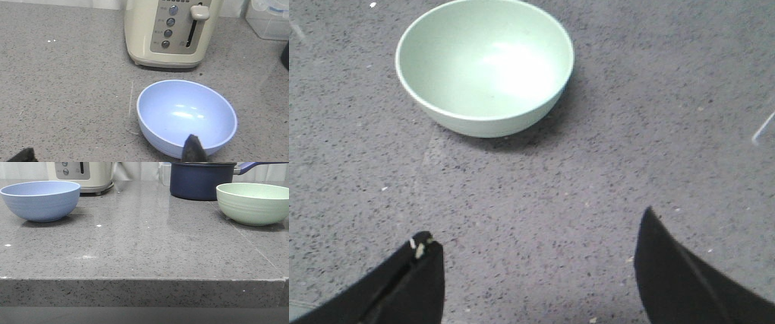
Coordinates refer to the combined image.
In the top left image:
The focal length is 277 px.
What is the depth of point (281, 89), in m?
0.517
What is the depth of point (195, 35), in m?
0.476
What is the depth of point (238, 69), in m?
0.555
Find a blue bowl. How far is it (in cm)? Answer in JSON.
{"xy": [186, 116], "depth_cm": 42.9}
